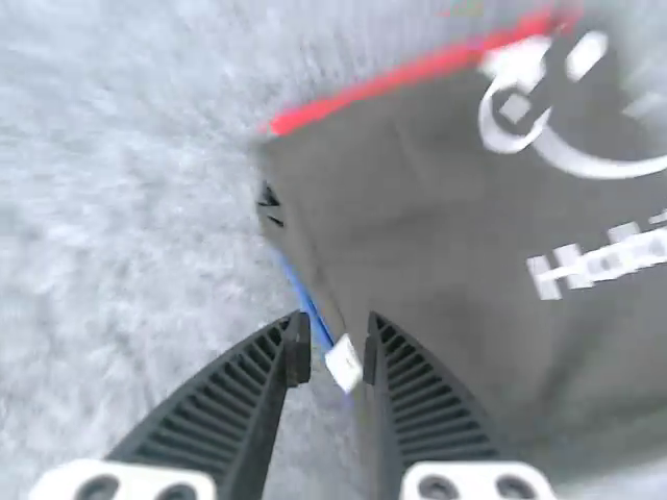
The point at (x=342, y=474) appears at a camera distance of 239 mm.
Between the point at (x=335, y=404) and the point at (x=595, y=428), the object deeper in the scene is the point at (x=335, y=404).
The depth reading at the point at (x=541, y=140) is 199 mm.
